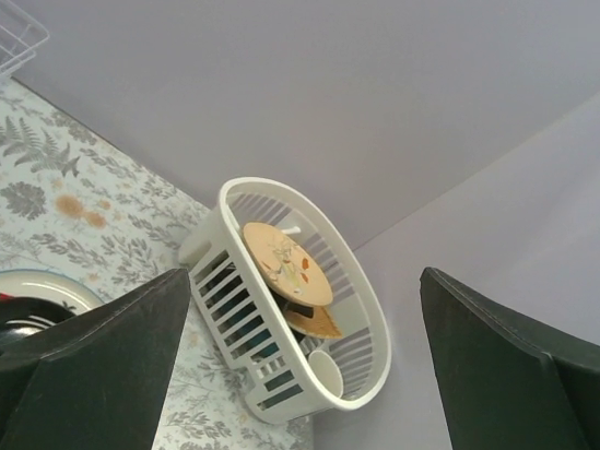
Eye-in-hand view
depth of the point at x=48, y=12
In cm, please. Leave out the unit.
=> 65.3
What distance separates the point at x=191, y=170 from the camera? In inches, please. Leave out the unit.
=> 33.5
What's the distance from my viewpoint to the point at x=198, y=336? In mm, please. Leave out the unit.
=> 681
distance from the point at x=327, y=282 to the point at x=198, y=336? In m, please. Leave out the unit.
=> 0.256
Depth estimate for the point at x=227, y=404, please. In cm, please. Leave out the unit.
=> 65.0
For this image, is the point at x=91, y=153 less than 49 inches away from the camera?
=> Yes
